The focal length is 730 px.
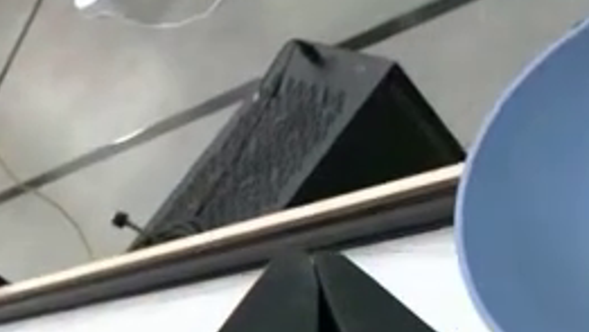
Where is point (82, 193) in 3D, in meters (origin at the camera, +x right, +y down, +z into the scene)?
(-0.753, 0.096, 2.556)

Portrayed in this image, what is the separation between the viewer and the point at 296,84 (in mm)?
1121

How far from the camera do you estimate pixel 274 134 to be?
42.31 inches

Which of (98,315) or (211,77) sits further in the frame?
(211,77)

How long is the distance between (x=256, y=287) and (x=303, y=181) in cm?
89.8

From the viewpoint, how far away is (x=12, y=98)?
3.459 meters

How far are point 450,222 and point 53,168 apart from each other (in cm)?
258.8

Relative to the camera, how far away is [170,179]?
2.311 meters

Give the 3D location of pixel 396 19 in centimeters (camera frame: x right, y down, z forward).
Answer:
(28.2, -41.7, 212.8)

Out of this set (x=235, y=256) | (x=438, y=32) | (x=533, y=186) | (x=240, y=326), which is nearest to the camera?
(x=240, y=326)

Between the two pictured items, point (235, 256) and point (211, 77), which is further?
point (211, 77)

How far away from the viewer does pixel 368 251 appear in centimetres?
42.9

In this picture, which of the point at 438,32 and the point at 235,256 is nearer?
the point at 235,256

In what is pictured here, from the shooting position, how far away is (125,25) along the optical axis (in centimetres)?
322.2

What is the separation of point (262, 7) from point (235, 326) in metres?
2.621

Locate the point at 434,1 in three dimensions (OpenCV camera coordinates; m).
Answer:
(0.381, -0.456, 2.079)

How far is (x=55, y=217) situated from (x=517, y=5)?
1.661 metres

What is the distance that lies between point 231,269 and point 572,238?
26.5 centimetres

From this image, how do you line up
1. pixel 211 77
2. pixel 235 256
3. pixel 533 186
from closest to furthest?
1. pixel 533 186
2. pixel 235 256
3. pixel 211 77

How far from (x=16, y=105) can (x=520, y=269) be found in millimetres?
3404

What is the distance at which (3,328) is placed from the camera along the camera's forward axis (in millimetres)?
641

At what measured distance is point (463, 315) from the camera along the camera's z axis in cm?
37.0

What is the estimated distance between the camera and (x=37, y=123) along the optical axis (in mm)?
3128
